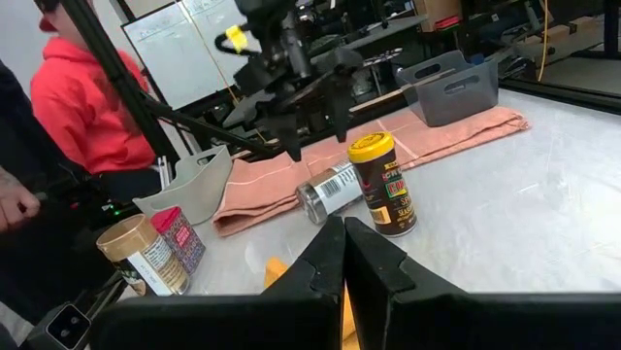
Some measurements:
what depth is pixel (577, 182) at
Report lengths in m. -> 0.326 m.
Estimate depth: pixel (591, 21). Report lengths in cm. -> 275.6 cm.
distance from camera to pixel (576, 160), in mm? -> 355 mm.
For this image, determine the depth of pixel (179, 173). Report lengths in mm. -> 734 mm.
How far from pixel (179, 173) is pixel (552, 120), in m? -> 0.720 m.
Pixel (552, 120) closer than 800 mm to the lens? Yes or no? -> Yes.
